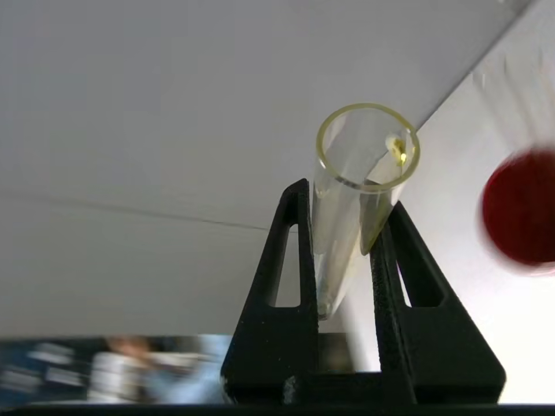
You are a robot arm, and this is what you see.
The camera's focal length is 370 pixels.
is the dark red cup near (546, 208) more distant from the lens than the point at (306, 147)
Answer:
nope
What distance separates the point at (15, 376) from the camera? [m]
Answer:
about 1.182 metres
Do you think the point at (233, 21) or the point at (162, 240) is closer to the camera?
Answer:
the point at (233, 21)
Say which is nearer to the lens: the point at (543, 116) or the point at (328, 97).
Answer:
the point at (543, 116)
